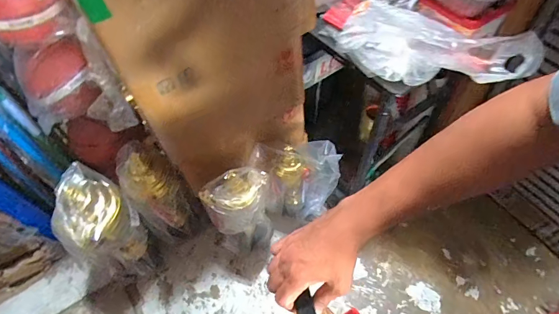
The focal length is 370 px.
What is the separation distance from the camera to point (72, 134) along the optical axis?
3.775ft

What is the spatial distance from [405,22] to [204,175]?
2.505 feet

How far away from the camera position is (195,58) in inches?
33.64

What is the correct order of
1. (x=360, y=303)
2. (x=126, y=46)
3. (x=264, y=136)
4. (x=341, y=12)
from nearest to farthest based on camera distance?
(x=126, y=46) < (x=341, y=12) < (x=264, y=136) < (x=360, y=303)

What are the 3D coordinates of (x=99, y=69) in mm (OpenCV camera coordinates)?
(-437, -211, 896)

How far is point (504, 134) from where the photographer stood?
0.371 metres

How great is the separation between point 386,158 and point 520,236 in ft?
2.006

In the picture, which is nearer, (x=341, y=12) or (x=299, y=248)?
(x=299, y=248)

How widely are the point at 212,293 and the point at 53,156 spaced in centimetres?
73.0

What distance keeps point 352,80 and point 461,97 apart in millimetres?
433

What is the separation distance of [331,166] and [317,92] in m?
0.463

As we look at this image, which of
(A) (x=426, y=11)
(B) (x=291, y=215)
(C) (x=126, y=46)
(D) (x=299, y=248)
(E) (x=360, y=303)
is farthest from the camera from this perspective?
(B) (x=291, y=215)

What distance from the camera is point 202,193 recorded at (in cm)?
110.0

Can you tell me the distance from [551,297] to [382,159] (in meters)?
0.763

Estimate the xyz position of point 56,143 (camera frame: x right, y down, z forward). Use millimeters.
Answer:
(-736, -44, 1223)

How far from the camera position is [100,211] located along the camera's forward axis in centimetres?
104.3

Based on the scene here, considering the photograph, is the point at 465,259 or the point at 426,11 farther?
the point at 465,259

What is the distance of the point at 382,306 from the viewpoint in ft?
4.352

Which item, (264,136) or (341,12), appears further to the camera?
(264,136)

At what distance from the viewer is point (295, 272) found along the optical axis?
46.8 cm

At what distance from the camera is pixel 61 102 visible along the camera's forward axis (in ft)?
3.407

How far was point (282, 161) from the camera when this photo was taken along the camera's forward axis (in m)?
1.181

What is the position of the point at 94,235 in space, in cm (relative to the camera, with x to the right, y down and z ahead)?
(-50.4, 21.4, 100.9)
